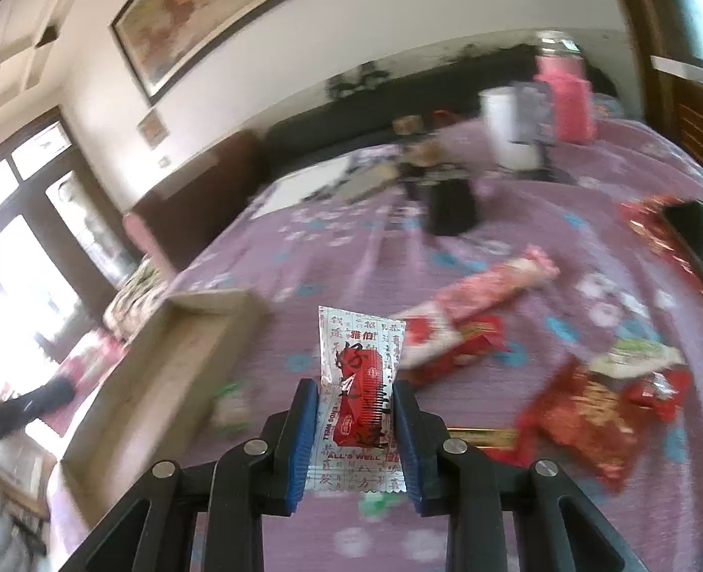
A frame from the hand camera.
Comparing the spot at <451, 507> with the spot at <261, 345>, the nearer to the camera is the spot at <451, 507>.
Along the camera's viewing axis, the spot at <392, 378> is eleven centimetres out.
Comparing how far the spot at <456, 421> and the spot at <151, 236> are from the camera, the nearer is the spot at <456, 421>.
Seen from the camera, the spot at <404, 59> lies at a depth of one hundred twenty-four centimetres.
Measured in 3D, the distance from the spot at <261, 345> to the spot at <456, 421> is nineteen centimetres.
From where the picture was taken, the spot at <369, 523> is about thirteen centimetres away.
